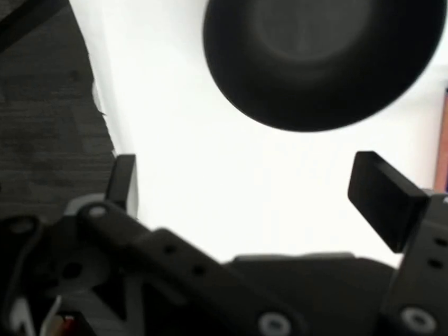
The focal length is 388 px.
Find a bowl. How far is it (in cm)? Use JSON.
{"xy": [313, 91], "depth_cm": 34.7}
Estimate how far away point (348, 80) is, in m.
0.338
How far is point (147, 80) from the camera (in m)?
0.395
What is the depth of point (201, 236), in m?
0.506
